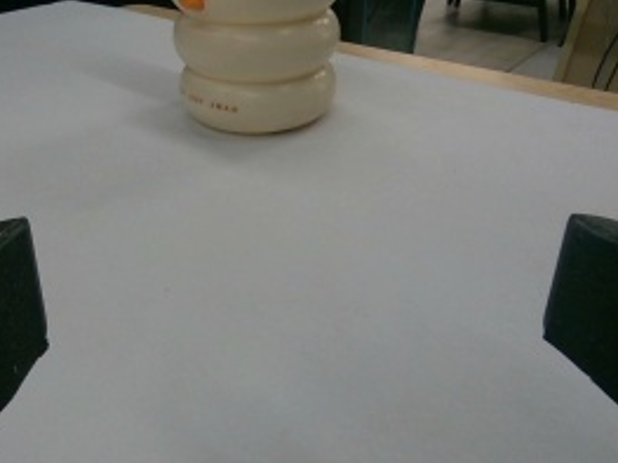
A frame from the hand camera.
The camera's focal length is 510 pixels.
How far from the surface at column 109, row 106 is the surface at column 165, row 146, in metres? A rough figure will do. 0.08 m
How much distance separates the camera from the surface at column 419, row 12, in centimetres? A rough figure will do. 212 cm
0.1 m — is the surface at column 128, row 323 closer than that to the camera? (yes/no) no
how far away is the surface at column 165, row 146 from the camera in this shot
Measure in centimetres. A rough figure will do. 30 cm
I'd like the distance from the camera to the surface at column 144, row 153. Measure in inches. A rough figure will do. 12 in
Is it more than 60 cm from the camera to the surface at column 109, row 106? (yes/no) no
